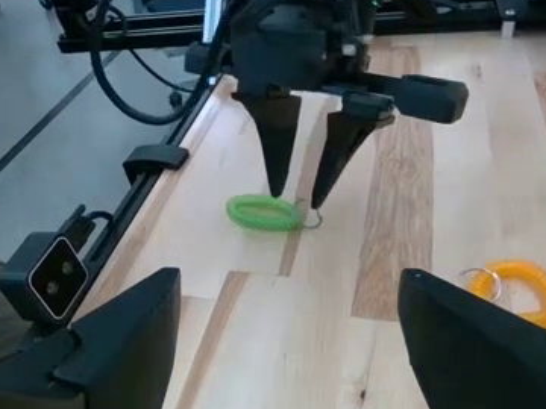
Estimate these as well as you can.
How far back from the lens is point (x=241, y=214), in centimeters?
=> The depth is 38.1 cm.
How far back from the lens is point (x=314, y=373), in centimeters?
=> Estimated at 27.6 cm.
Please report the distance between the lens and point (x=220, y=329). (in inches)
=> 12.1 in.
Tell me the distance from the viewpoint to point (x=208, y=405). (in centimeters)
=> Maybe 26.9 cm.
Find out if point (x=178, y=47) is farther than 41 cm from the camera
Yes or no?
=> Yes
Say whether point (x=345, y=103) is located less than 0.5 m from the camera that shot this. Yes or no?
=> Yes
